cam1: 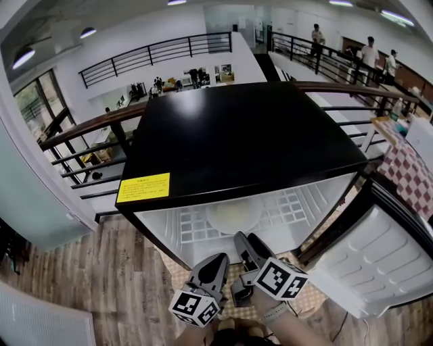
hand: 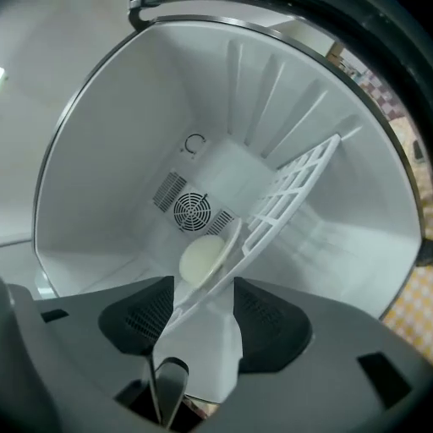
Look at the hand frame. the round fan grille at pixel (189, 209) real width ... 3.3 inches.
